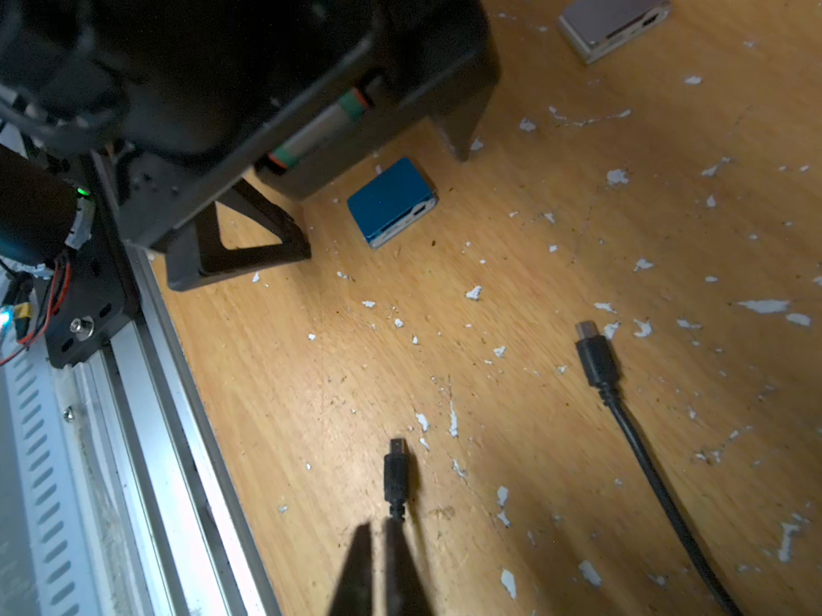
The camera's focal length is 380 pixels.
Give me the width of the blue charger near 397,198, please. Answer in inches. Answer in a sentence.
The estimated width of the blue charger near 397,198 is 1.6 inches.
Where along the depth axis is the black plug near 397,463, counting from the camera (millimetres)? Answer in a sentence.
The black plug near 397,463 lies at roughly 164 millimetres from the camera.
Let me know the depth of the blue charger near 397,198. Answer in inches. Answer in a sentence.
The blue charger near 397,198 is at a depth of 7.8 inches.
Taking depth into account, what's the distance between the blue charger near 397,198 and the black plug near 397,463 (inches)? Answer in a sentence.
Taking depth into account, the blue charger near 397,198 and the black plug near 397,463 are 4.9 inches apart.
